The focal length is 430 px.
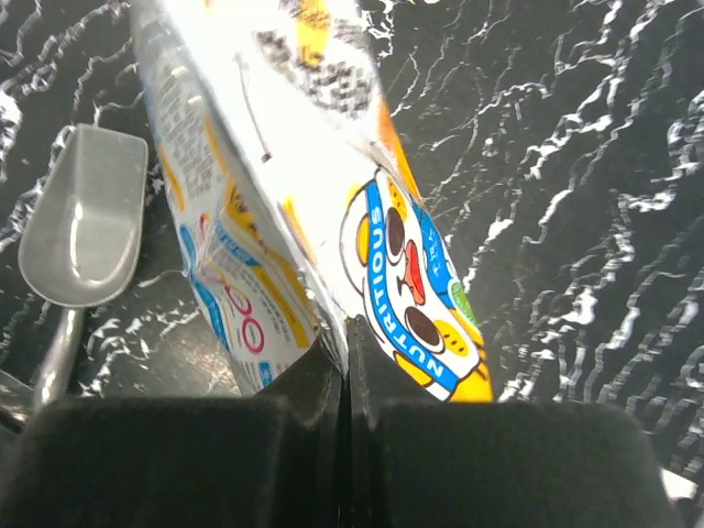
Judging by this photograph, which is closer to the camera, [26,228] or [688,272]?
[26,228]

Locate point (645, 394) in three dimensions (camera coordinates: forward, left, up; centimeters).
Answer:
(45.6, -31.3, -13.5)

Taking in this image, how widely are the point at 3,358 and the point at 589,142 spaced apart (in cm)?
57.4

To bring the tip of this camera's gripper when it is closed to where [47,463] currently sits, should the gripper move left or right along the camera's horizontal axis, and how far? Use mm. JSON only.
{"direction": "left", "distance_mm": 20}

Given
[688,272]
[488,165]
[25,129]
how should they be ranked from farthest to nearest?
[688,272] → [488,165] → [25,129]

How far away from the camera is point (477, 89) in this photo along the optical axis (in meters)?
0.419

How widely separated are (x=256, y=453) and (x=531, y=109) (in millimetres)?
473

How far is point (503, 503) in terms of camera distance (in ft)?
0.095

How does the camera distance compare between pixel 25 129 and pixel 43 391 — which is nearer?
pixel 43 391

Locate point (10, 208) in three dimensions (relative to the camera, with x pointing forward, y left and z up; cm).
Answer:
(34.6, 27.8, 4.9)

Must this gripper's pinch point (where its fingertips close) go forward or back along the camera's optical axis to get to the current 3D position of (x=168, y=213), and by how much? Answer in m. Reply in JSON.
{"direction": "forward", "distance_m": 0.217}

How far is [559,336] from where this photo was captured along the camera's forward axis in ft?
1.434

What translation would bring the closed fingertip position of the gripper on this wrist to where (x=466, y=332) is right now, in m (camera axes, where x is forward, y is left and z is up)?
(0.056, -0.056, -0.011)

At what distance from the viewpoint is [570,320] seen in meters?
0.439

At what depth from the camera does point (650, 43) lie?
45.5 cm

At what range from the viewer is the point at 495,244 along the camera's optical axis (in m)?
0.424

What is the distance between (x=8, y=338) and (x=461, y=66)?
1.530 feet

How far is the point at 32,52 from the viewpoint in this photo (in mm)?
348

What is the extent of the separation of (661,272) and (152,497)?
0.553m

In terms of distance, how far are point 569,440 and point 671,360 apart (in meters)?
0.550

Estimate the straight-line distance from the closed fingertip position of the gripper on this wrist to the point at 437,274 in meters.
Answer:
0.073

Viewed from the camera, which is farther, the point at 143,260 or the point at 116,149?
the point at 143,260

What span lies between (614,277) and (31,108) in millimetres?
564

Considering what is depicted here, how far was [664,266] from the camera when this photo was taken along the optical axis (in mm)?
460

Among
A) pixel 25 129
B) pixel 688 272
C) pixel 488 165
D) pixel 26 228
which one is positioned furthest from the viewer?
pixel 688 272

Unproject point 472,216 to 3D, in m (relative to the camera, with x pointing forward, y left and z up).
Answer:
(0.419, -0.116, 0.051)

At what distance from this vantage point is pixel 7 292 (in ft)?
1.136
